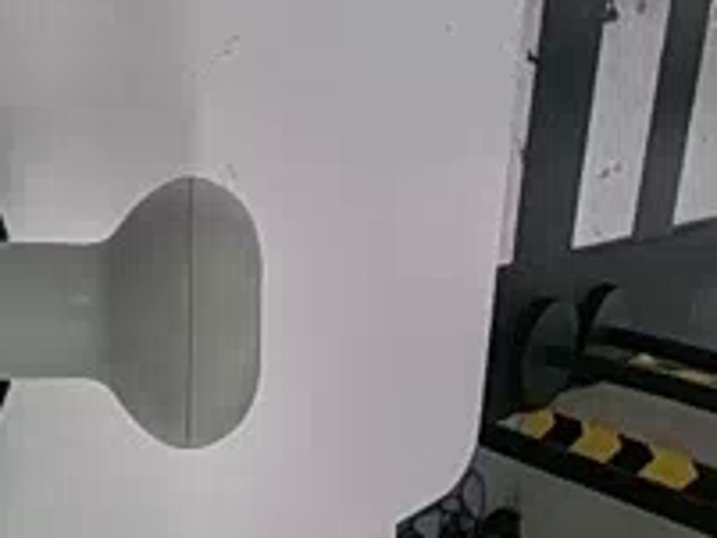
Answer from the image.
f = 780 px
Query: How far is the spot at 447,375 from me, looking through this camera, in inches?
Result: ~18.8 inches
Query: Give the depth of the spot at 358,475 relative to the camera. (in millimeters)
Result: ~429 millimeters
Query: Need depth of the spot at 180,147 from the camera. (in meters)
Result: ~0.296 meters
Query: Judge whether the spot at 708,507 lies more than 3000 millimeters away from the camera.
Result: no
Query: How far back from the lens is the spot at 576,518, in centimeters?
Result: ~224.9 centimeters
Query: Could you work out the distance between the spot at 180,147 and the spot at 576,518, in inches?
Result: ~86.5 inches
